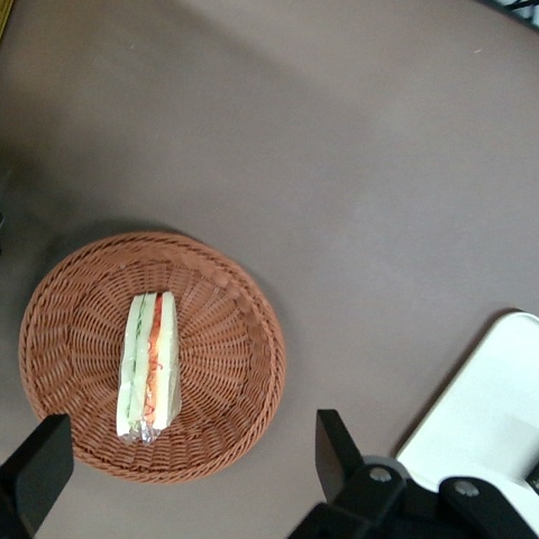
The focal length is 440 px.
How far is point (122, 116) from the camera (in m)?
0.48
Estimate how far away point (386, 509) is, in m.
0.09
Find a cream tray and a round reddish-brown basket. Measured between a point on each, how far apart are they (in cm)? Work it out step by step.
Cream tray: pixel (498, 404), depth ≈ 54.3 cm
Round reddish-brown basket: pixel (228, 326), depth ≈ 50.6 cm
Gap across the image ≈ 35.1 cm
Depth gap = 54.3 − 50.6 = 3.7 cm
Distance = √(gap across the image² + depth gap²) = √(35.1² + 3.7²) = 35.3 cm
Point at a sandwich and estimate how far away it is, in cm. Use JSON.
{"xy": [148, 365], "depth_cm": 44.0}
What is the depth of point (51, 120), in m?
0.48
